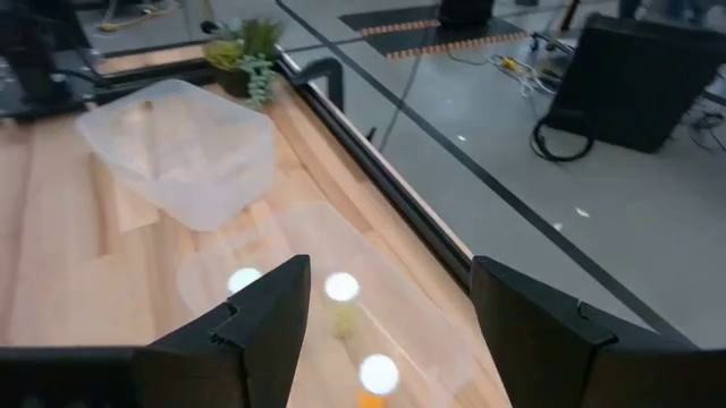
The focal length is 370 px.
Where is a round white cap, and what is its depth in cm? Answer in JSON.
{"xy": [377, 373], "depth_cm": 24.6}
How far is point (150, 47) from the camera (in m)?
2.693
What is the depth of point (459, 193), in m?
1.723
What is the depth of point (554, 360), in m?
0.069
